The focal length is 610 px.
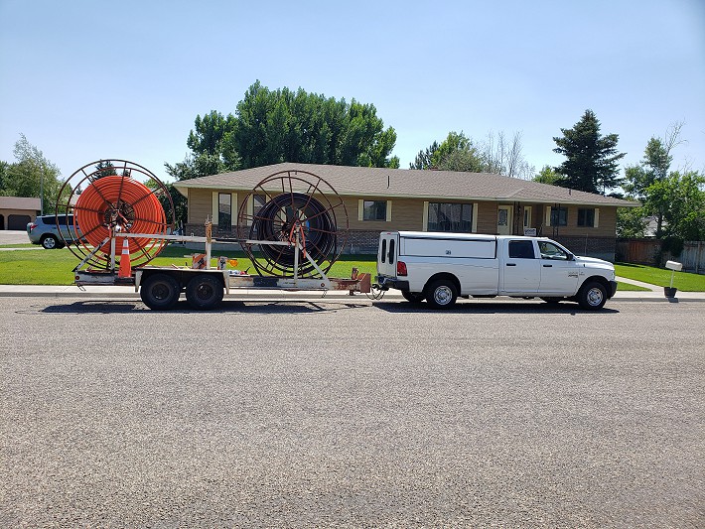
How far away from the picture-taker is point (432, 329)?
39.0 ft

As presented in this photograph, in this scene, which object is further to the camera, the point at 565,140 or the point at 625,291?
the point at 565,140

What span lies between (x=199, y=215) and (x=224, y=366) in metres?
24.4

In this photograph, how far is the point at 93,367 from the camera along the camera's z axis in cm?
775

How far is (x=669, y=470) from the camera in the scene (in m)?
5.00

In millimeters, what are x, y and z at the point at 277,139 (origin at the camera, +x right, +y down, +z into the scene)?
(-6384, -10654, 52031)

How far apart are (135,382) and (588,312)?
1235 centimetres

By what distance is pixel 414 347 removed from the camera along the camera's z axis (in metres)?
9.82

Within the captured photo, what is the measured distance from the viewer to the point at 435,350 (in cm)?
961

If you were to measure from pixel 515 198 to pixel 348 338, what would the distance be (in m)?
23.4

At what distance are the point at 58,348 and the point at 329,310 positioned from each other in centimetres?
681

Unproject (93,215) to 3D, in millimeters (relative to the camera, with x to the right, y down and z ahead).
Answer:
(-6327, -1190, 14945)

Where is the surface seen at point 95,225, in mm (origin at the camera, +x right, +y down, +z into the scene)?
(-6292, -949, 14977)

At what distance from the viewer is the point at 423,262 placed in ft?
49.9

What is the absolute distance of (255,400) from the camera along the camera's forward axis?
21.5 ft

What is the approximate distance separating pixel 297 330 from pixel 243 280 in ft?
11.5

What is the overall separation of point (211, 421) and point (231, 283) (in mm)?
8540

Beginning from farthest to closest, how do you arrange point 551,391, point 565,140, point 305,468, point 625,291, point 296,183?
point 565,140
point 296,183
point 625,291
point 551,391
point 305,468

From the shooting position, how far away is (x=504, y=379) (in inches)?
309

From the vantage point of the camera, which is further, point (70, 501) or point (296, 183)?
point (296, 183)

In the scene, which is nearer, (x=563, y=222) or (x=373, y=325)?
(x=373, y=325)

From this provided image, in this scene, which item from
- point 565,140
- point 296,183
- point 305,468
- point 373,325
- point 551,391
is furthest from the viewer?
point 565,140

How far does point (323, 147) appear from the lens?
5419cm
